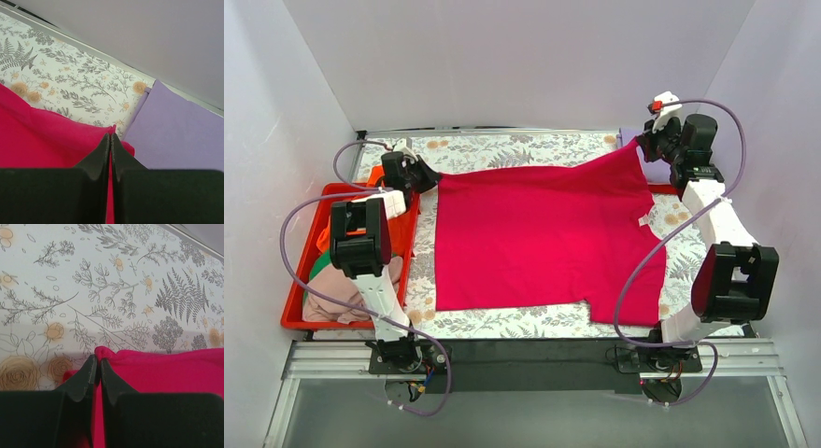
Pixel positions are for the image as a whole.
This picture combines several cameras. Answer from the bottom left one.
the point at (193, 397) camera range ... 3.4 centimeters
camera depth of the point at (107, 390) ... 7.8 centimeters
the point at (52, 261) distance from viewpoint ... 19.7 centimeters
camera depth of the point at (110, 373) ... 10.4 centimeters
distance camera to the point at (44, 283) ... 18.8 centimeters
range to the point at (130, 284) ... 25.9 centimeters
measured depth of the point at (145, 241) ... 29.0 centimeters
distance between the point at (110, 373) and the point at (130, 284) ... 18.3 centimeters
